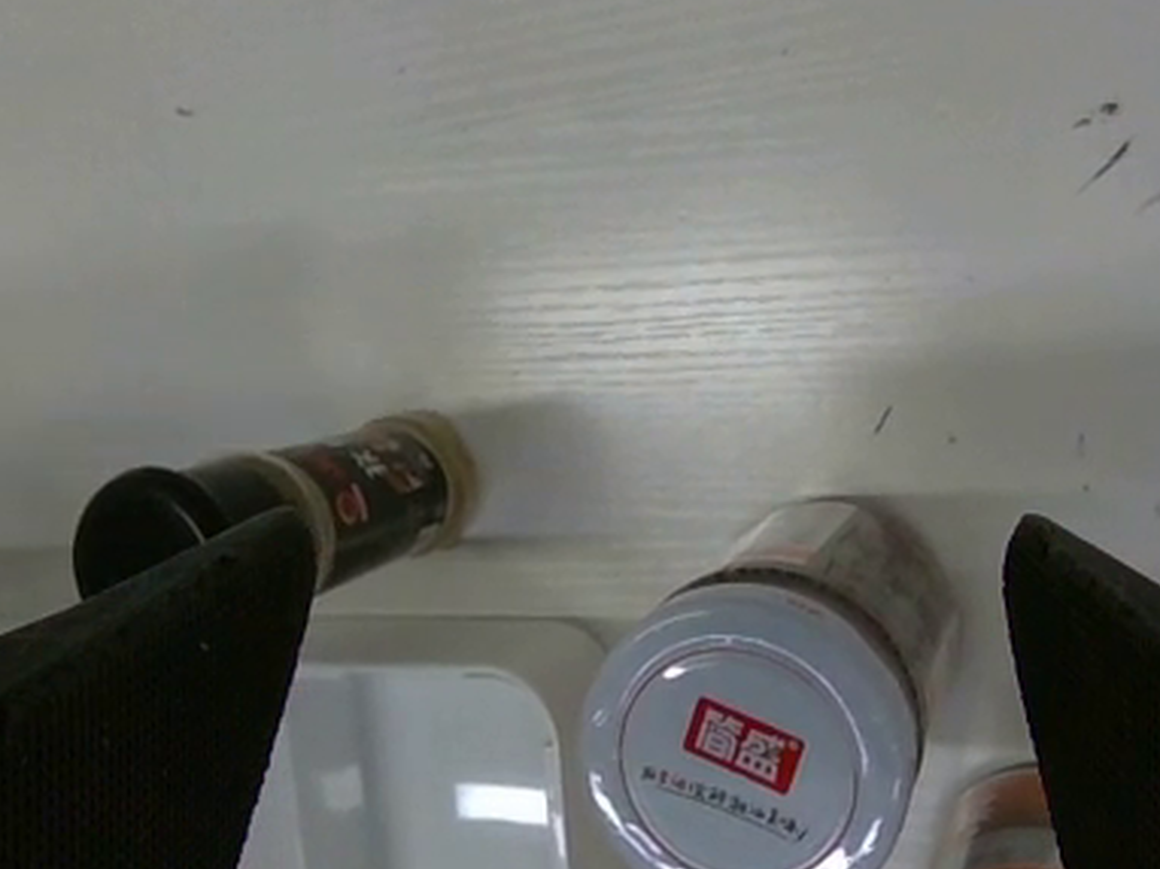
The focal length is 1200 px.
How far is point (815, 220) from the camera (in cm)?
29.4
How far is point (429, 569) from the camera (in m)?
0.34
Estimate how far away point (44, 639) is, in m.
0.10
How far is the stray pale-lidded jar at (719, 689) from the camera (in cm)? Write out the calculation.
True size: about 5.7 cm
Endpoints: (611, 659), (921, 747)
Size in pixels = sqrt((921 - 611)^2 + (747 - 659)^2) = 322 px
Depth = focal length * true size / size in pixels = 1200 * 5.7 / 322 = 21.2 cm
